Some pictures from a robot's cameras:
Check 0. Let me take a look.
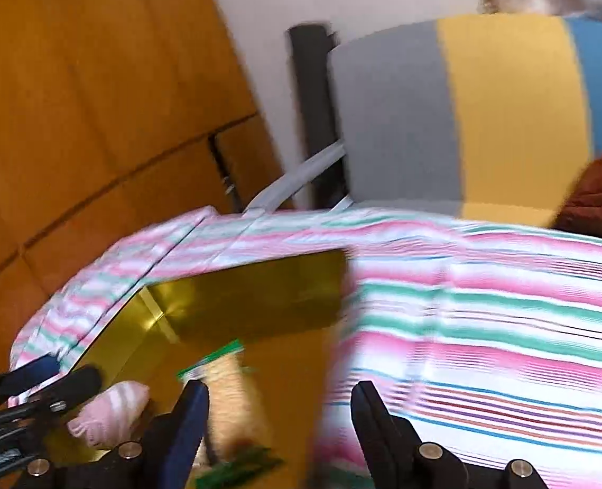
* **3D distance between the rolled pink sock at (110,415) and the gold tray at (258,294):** 191 mm
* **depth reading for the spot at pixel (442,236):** 343 mm
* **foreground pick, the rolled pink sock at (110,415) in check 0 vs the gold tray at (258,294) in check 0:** The rolled pink sock
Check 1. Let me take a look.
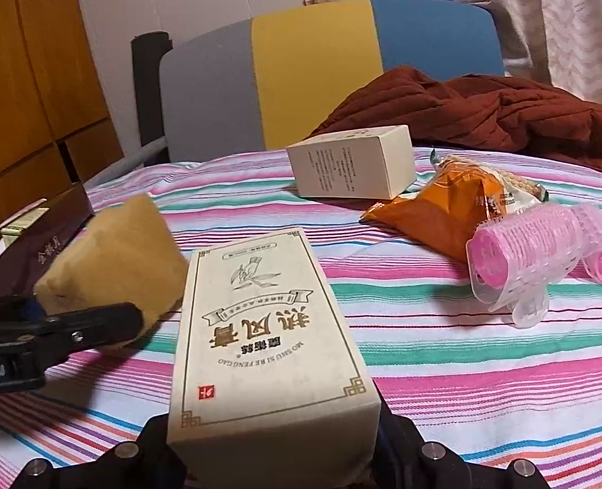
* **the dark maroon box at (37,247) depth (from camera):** 249 mm
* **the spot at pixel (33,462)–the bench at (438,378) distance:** 147 mm
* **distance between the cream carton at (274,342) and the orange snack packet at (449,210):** 141 mm
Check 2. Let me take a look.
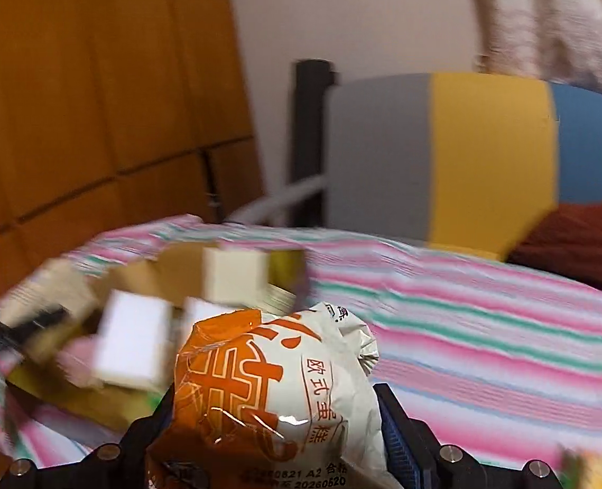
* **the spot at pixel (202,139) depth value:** 1230 mm
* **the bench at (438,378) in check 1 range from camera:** 118 mm
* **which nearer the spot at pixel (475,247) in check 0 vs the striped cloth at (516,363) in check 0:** The striped cloth at (516,363) in check 0
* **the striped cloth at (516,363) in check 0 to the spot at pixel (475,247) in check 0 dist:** 155 mm
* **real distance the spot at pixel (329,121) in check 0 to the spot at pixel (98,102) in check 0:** 751 mm
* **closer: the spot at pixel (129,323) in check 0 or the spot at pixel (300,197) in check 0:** The spot at pixel (129,323) in check 0
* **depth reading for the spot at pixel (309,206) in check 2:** 1166 mm
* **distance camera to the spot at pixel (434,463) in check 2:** 63 mm
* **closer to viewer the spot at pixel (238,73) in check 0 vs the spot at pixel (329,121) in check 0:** The spot at pixel (329,121) in check 0
